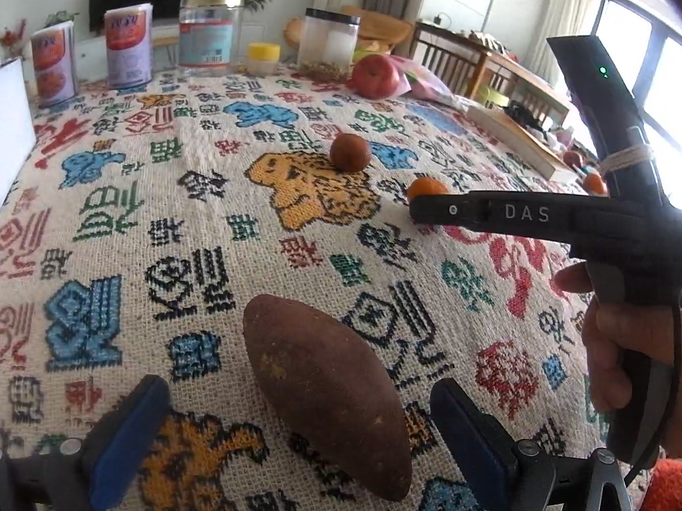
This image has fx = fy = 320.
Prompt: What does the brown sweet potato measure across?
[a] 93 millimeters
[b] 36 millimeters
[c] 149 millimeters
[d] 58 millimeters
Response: [b] 36 millimeters

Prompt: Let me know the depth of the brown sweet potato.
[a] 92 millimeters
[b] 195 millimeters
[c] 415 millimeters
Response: [a] 92 millimeters

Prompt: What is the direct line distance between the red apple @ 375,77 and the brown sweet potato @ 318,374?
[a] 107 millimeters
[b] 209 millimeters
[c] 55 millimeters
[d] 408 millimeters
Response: [d] 408 millimeters

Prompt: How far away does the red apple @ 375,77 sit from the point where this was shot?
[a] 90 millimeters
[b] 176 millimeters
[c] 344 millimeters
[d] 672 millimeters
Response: [c] 344 millimeters

